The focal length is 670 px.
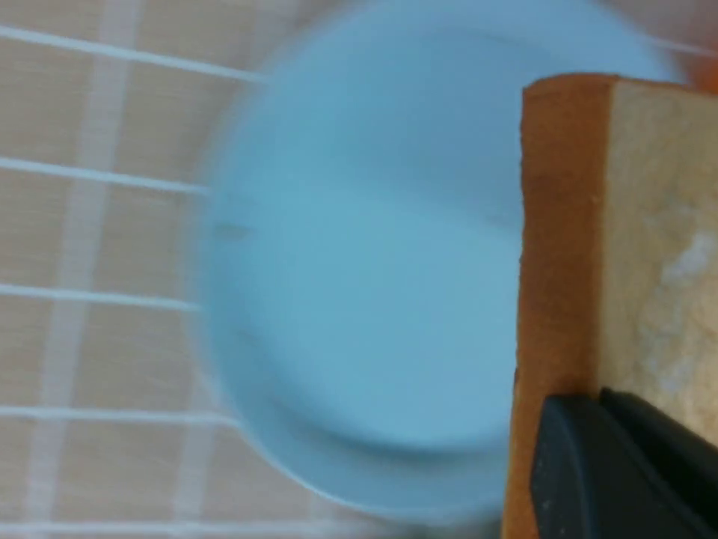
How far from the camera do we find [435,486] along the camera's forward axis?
24.5cm

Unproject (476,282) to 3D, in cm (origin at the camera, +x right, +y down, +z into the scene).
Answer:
(4.3, 0.5, 25.0)

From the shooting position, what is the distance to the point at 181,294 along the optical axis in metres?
0.225

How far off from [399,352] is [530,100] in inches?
5.66

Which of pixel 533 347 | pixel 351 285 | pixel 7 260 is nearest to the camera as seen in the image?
pixel 533 347

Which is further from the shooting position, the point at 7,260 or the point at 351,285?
the point at 351,285

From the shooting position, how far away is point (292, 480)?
0.242 metres

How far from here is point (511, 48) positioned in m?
0.238

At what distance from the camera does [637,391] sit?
12.6cm

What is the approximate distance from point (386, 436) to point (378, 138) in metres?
0.108

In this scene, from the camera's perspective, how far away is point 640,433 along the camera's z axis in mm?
101

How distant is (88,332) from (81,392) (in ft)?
0.067

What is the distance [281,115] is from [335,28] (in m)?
0.031

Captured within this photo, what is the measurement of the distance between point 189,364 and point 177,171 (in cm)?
6.5

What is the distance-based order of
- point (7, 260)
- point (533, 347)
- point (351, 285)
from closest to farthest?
1. point (533, 347)
2. point (7, 260)
3. point (351, 285)

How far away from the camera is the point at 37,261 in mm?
212

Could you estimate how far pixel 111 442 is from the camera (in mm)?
223

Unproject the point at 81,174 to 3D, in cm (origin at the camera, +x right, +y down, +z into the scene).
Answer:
(-8.9, -3.0, 21.3)

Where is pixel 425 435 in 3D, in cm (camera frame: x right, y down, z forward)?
(2.5, 6.2, 25.3)

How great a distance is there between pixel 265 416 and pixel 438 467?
0.233ft

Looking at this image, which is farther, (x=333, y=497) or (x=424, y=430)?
(x=424, y=430)

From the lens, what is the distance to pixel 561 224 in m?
0.111

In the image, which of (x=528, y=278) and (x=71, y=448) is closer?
(x=528, y=278)
